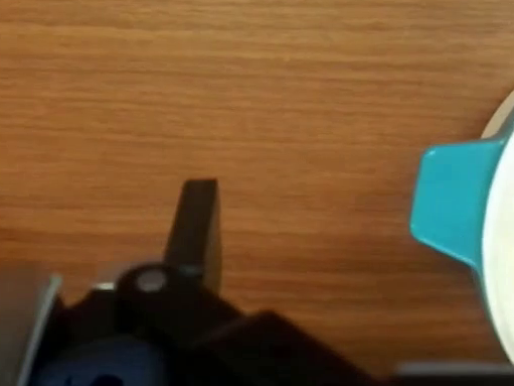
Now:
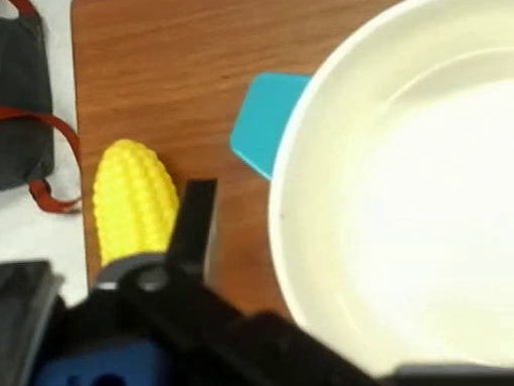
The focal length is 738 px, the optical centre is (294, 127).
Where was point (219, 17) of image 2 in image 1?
out of view
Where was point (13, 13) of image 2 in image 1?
out of view
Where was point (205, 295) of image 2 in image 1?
on the gripper
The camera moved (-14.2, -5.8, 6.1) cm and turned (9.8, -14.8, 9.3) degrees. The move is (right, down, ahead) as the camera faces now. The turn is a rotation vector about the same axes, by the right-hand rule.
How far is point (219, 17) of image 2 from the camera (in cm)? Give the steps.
In image 1: out of view, so can't triangulate
Depth: about 29.8 cm
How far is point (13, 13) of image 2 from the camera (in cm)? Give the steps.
In image 1: out of view, so can't triangulate
Depth: about 123.9 cm
